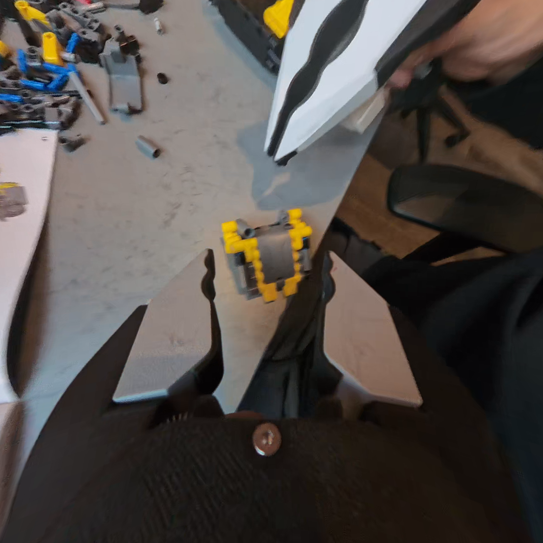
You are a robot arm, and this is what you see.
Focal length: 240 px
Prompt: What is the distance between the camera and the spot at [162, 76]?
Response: ~7.7in

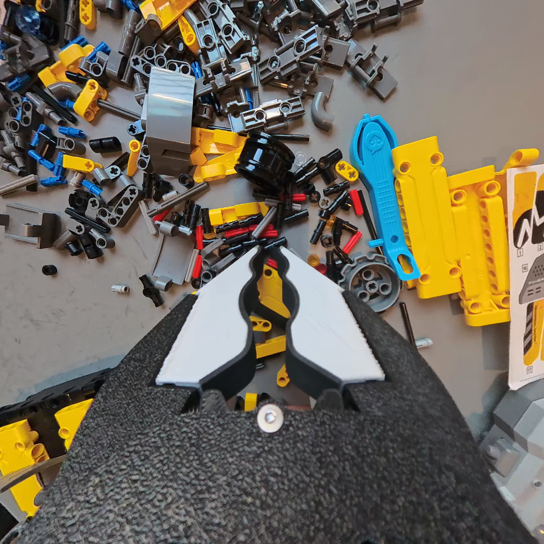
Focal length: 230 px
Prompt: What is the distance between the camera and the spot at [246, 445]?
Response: ~1.9in

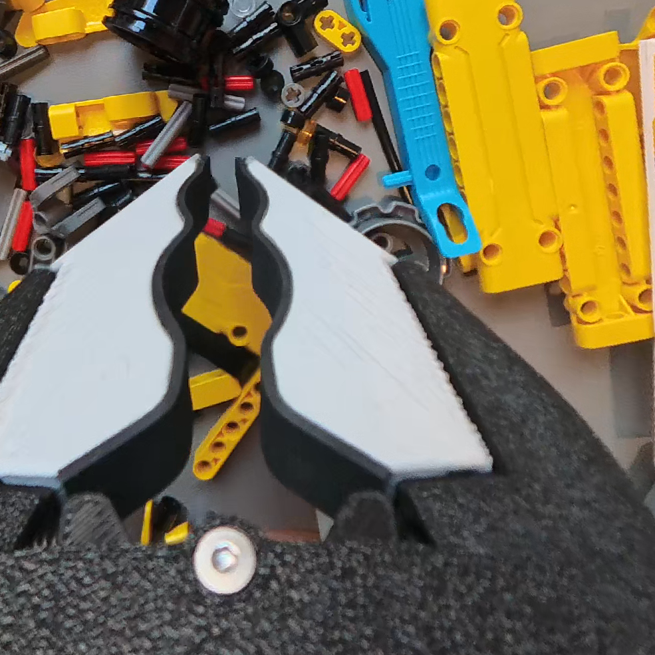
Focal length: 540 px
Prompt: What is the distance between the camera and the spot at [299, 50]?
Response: ~5.8in

